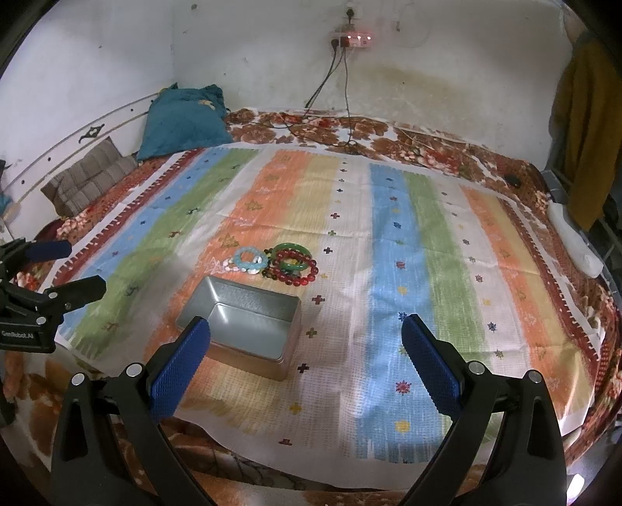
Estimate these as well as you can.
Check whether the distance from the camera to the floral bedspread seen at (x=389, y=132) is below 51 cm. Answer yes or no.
no
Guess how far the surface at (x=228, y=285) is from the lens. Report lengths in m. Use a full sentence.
From where the picture was taken, the surface at (x=228, y=285) is about 0.314 m away.
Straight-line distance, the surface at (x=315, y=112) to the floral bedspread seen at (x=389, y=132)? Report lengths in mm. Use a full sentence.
A string stretched from the surface at (x=315, y=112) to the floral bedspread seen at (x=389, y=132) would measure 353 mm.
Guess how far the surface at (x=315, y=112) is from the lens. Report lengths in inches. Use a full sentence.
The distance between the lens and the surface at (x=315, y=112) is 38.4 in.
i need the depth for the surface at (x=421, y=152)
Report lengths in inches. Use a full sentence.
The depth of the surface at (x=421, y=152) is 32.6 in.
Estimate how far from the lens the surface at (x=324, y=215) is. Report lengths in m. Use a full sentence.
The surface at (x=324, y=215) appears at a camera distance of 0.526 m.
